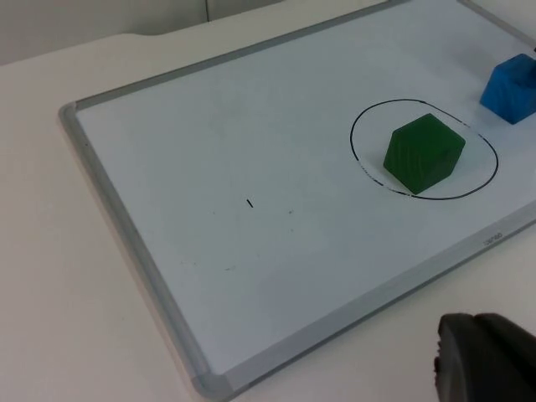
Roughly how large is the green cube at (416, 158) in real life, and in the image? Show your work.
Physical span ≈ 6.8 cm
Edge pixels: (398, 179), (446, 125)
Span in the image = √((446 − 398)² + (179 − 125)²) = 72 px
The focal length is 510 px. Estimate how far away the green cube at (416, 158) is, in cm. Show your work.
Depth = focal length × physical span / span in the image = 510 × 6.8 / 72 = 48.2 cm
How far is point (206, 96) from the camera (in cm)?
61.2
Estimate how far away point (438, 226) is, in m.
0.49
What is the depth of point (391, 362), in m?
0.40
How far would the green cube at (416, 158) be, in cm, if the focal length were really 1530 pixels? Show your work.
Depth = focal length × physical span / span in the image = 1530 × 6.8 / 72 = 144.5 cm
